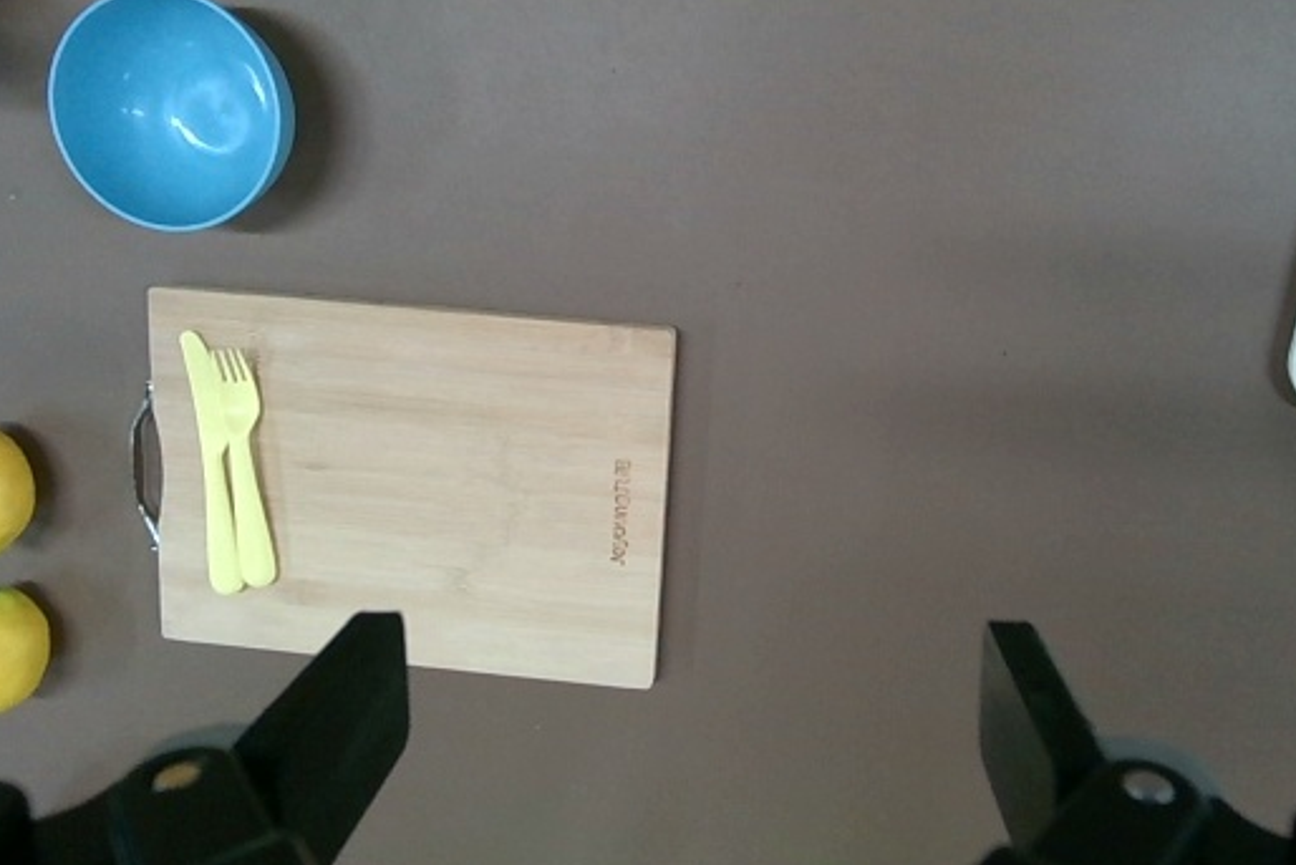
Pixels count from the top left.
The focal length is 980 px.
Which side of the image has the blue bowl @ 170,94 in it, left or right? left
With the camera held level facing north, which way from centre lies the blue bowl @ 170,94, west or east? west
